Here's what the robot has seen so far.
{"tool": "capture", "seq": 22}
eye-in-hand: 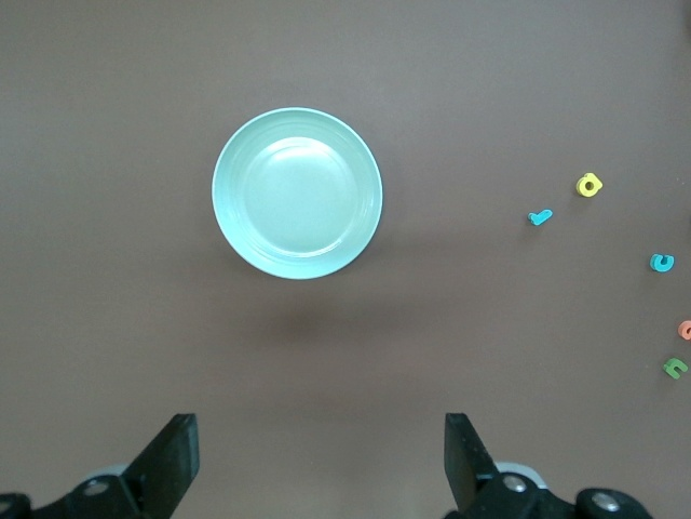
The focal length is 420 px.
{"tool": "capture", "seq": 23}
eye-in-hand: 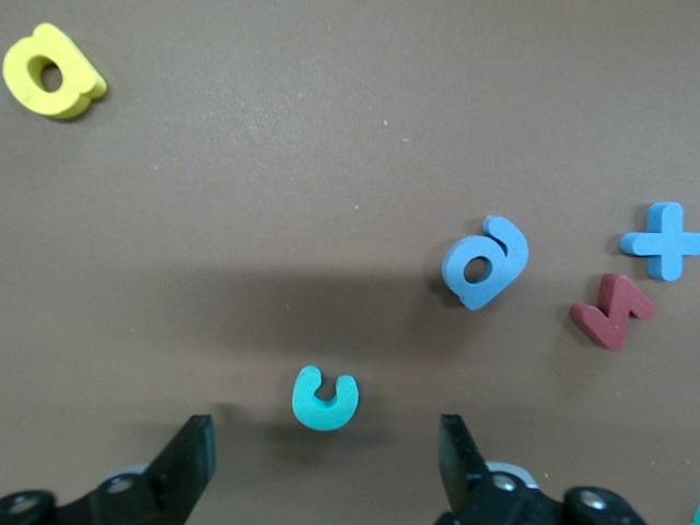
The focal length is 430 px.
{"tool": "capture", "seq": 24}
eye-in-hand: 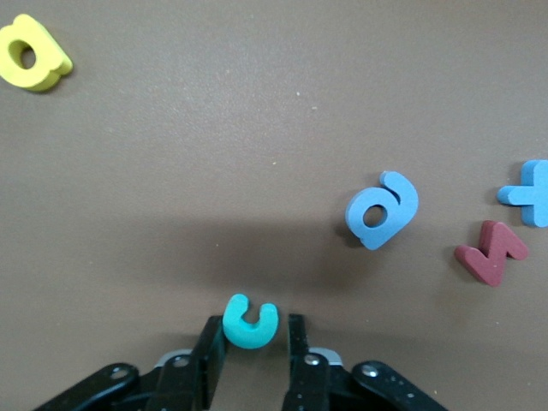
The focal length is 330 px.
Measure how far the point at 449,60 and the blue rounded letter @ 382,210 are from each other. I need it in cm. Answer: 7.3 centimetres.
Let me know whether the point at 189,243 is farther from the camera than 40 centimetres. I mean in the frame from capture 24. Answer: No.
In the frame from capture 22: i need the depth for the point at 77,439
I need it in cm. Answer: 58.0 centimetres.
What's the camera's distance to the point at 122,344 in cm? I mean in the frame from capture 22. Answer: 54.9 centimetres.
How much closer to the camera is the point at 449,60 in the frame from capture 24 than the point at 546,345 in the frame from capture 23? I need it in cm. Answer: 2.3 centimetres.
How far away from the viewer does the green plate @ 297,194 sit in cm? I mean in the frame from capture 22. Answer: 50.3 centimetres.
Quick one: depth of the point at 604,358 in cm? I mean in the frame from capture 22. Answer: 56.3 centimetres.
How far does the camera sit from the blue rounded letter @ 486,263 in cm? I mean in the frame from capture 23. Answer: 15.8 centimetres.
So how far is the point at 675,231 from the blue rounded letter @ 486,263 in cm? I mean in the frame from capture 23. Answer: 7.3 centimetres.
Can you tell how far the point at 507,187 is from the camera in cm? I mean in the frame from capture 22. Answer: 51.0 centimetres.
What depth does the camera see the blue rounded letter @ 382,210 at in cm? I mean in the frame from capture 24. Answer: 14.8 centimetres.
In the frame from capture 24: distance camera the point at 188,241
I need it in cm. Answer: 15.1 centimetres.
